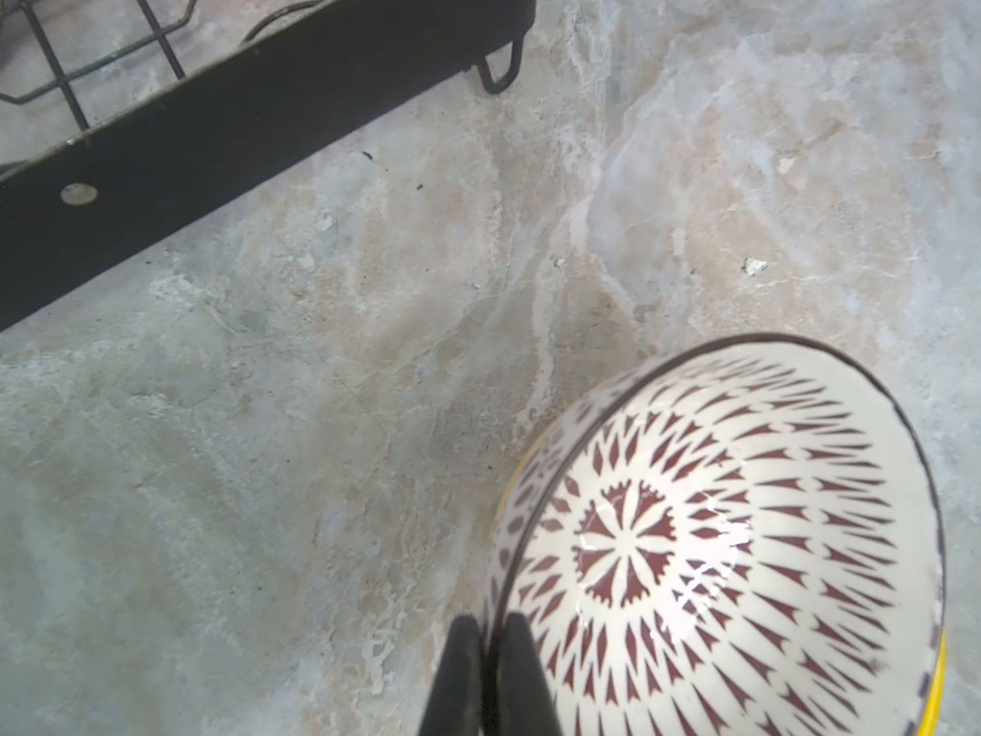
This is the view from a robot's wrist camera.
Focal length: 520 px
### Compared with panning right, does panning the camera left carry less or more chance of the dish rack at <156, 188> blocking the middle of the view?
more

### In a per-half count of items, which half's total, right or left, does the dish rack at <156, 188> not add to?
right

